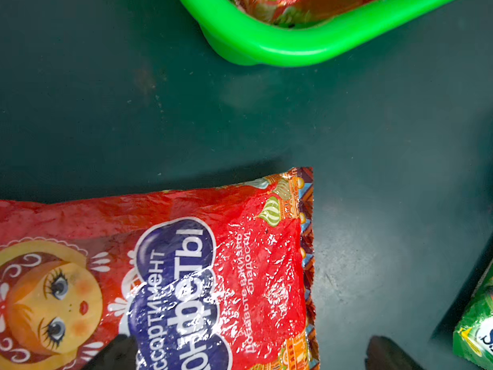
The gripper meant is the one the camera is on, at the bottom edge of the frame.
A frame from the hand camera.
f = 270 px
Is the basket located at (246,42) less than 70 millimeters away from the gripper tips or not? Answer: no
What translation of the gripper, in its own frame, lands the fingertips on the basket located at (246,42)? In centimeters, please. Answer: You'd move 0.3 centimeters left, 9.3 centimeters up and 8.7 centimeters forward.
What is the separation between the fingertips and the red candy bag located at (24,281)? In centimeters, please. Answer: That's about 13.0 centimeters.
